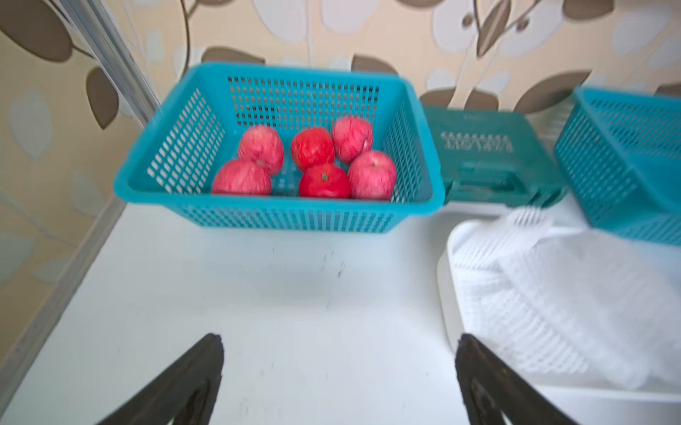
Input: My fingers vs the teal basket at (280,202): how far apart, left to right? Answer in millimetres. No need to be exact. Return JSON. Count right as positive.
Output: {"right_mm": -60}
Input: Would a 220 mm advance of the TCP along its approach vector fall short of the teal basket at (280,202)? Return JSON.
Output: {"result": false}
